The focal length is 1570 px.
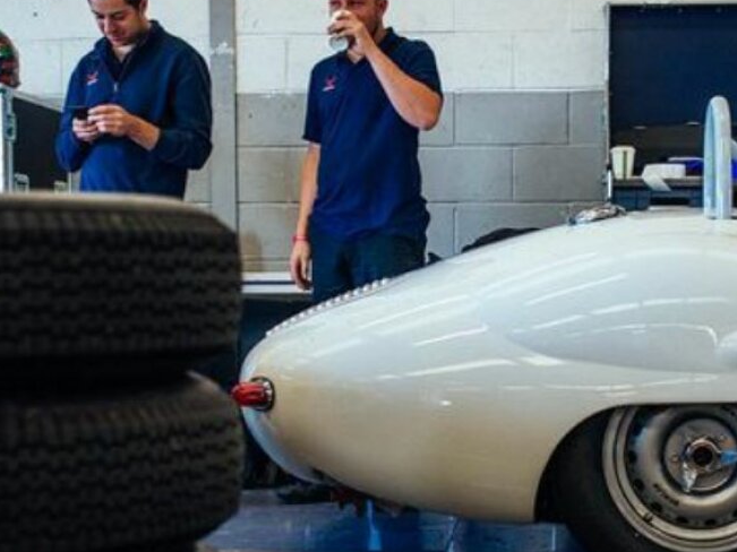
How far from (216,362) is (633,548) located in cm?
235

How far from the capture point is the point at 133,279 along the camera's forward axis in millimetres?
1779

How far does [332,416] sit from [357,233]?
66.4 inches

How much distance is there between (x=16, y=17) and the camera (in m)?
8.46

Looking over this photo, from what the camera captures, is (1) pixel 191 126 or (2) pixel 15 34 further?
(2) pixel 15 34

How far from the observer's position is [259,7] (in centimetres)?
827

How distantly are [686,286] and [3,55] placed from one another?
4.32m

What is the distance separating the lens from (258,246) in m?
8.18

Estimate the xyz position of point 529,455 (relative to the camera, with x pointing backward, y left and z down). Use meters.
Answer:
(-3.84, -0.40, 0.44)

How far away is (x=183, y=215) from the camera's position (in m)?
1.88

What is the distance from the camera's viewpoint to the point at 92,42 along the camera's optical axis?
841 centimetres

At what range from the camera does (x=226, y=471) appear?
6.31 feet

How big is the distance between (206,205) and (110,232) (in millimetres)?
6427

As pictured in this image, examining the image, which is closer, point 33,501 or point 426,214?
point 33,501

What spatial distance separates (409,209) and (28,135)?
2404 millimetres

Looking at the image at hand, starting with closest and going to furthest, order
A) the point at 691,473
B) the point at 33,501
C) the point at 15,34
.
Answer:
the point at 33,501, the point at 691,473, the point at 15,34

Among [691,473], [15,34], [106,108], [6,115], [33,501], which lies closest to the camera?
[33,501]

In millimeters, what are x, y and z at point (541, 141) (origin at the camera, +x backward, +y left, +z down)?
(-8008, -880, -680)

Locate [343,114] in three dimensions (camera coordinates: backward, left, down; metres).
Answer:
(-5.74, 0.09, -0.58)

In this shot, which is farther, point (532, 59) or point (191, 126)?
point (532, 59)

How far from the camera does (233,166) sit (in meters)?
8.21

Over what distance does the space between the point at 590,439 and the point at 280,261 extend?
4.46 metres

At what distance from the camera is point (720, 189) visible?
4.21m
